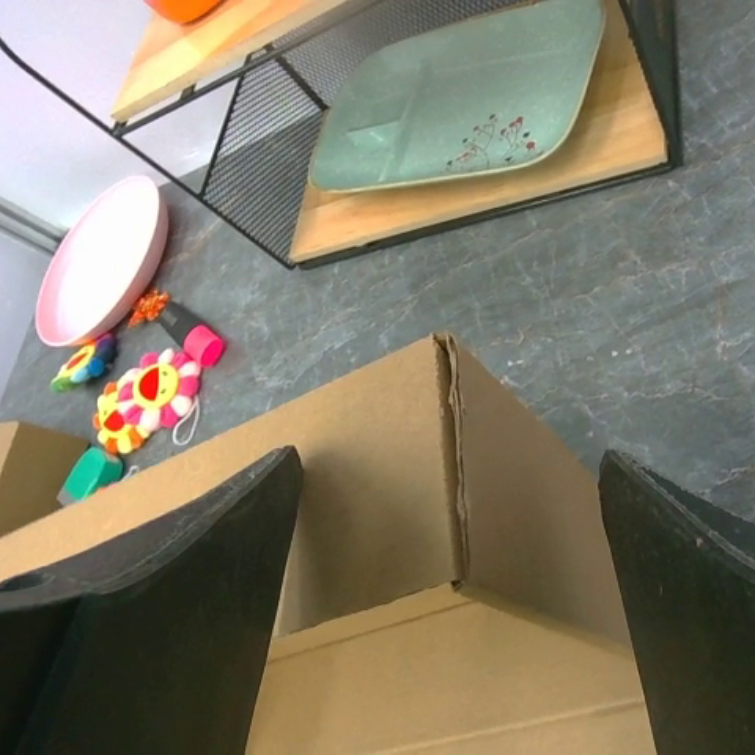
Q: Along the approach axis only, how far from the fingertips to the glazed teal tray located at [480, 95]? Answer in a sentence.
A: Depth-wise, along the approach, the glazed teal tray lies in front of the fingers by 33.3cm.
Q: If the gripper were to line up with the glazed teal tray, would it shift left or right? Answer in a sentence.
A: With respect to the fingers, the glazed teal tray is located on the right.
